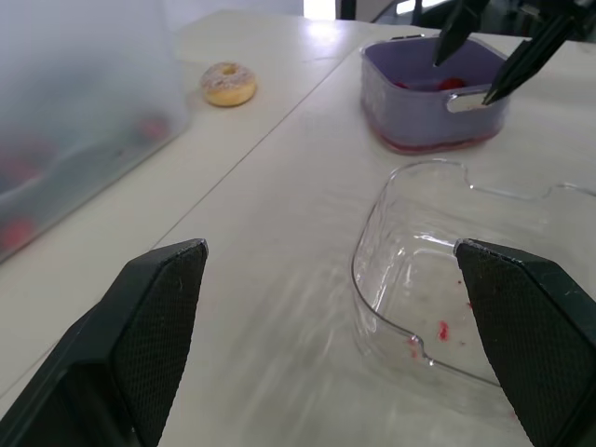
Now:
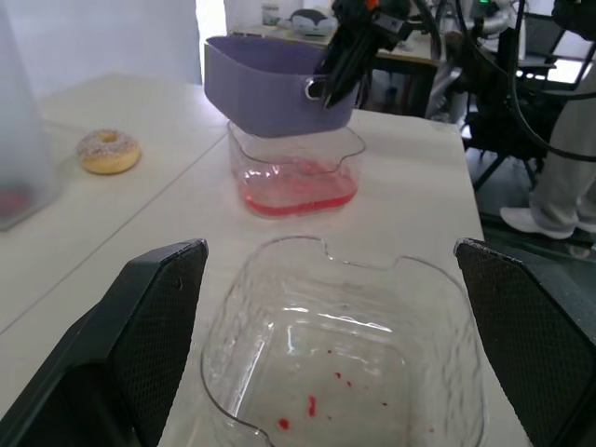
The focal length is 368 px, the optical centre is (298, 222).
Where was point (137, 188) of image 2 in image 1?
[256, 119]
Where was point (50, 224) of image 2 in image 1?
[185, 152]
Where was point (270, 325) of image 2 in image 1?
[399, 252]
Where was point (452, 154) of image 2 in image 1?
out of view
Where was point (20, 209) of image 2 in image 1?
[160, 138]
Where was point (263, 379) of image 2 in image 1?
[393, 301]
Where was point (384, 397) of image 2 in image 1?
hidden
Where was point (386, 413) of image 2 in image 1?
hidden
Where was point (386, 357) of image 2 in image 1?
hidden
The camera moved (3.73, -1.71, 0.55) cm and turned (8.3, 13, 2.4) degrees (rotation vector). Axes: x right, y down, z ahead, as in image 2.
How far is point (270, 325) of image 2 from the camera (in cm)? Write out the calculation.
Same point in image 1: (399, 252)
Lens distortion: small
With the camera's turn undone = (399, 252) rotated by (-8.3, -13, -2.4) degrees = (316, 302)
Parallax in x = 316 − 270 = 46 px
Pixels from centre = 316 − 298 = 18 px
Depth = (focal length × move right − pixels from centre × move ahead) ÷ parallax = (368 × 3.73 − 18 × 0.55) ÷ 46 = (1372.64 − 9.9) ÷ 46 = 1362.74 ÷ 46 = 29.6 cm
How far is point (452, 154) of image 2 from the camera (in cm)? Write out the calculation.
Same point in image 1: out of view, so can't triangulate
Depth by eye ≈ 59.5 cm
